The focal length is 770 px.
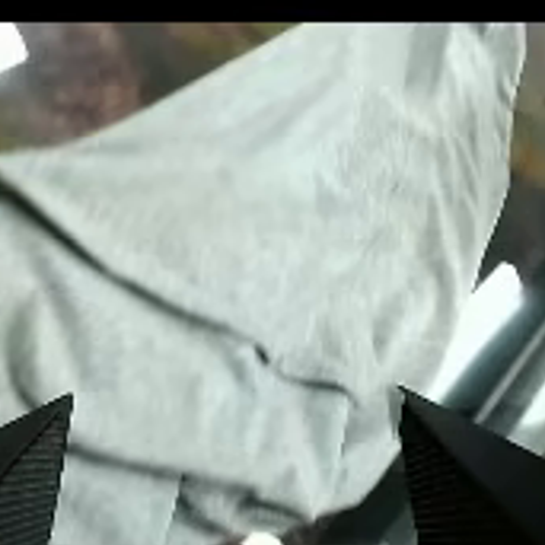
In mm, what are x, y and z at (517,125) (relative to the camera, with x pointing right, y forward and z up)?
(197, 634, 118)

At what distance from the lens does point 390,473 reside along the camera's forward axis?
0.48 meters

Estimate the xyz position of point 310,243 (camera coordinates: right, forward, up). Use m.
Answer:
(0.022, 0.451, 0.017)

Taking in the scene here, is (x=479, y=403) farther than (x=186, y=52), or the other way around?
(x=479, y=403)

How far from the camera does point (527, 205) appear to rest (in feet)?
2.08

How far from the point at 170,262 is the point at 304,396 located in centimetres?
11.7

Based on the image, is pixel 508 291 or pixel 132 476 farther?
pixel 508 291

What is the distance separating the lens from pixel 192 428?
37.4cm

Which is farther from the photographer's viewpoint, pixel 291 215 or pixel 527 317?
pixel 527 317

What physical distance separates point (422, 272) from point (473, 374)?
9.4 cm

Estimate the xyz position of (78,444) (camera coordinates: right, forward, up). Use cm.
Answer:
(-8.5, 32.7, -7.5)

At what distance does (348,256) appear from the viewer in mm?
474

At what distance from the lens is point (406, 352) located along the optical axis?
50.4cm

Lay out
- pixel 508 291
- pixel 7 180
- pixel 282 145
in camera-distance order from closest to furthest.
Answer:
pixel 7 180 < pixel 282 145 < pixel 508 291

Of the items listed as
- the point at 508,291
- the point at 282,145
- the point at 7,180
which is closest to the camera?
the point at 7,180

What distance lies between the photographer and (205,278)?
1.281 feet

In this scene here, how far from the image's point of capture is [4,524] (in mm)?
109

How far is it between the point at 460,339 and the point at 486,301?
0.05 metres

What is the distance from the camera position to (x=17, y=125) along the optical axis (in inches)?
13.10

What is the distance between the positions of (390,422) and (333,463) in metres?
0.06

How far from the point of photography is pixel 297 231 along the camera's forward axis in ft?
1.45

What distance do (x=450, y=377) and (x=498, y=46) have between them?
0.875ft

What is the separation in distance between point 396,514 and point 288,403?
123 millimetres
